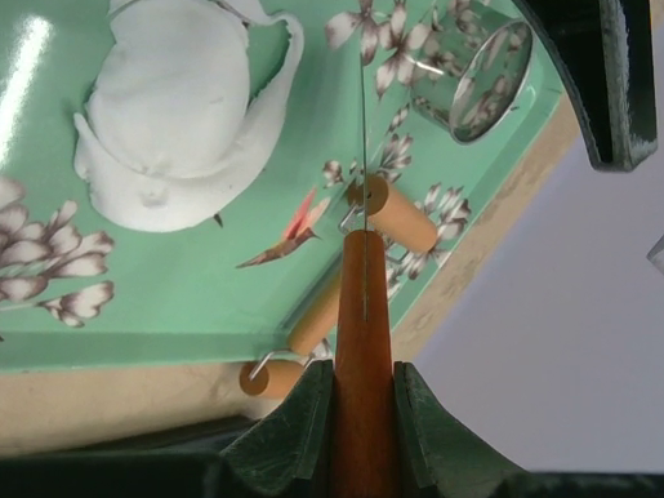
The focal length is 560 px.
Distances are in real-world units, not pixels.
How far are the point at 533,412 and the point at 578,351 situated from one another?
92mm

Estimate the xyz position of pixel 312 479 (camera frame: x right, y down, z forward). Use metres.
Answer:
(-0.002, 0.030, 0.072)

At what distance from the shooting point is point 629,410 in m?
0.592

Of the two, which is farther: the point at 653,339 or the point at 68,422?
the point at 653,339

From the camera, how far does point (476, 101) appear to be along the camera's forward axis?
35.7 centimetres

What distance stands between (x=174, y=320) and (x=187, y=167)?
0.112m

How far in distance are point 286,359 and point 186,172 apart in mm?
215

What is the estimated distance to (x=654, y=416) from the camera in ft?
1.894

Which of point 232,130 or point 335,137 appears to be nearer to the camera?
point 232,130

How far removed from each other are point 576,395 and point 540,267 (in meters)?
0.157

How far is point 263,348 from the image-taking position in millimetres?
414

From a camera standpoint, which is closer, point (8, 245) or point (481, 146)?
point (8, 245)

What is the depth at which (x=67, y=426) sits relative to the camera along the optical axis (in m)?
0.331

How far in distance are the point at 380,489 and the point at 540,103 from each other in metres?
0.443

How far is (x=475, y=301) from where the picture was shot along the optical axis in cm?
70.8

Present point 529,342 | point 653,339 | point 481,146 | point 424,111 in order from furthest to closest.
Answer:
1. point 529,342
2. point 653,339
3. point 481,146
4. point 424,111

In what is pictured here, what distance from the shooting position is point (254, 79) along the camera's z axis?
0.263 metres

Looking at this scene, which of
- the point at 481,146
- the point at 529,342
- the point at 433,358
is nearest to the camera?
the point at 481,146

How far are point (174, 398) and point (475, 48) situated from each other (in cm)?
30.1

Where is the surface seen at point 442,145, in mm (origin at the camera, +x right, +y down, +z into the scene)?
(82, -76, 413)

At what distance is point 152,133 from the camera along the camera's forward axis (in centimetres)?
23.6

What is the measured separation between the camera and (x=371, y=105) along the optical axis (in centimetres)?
32.8

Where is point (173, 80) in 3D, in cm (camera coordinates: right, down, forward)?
(-6.2, -6.6, 23.0)
